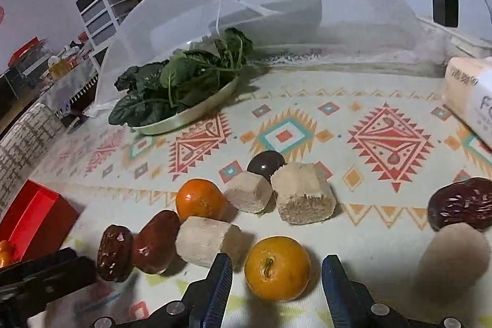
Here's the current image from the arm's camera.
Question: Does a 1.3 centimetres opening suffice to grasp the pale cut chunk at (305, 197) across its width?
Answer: no

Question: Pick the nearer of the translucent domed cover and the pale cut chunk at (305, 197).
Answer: The pale cut chunk is the nearer one.

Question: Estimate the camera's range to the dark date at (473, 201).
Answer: Around 10.6 centimetres.

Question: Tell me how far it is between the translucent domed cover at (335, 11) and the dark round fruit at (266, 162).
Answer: Roughly 25.8 centimetres in a straight line.

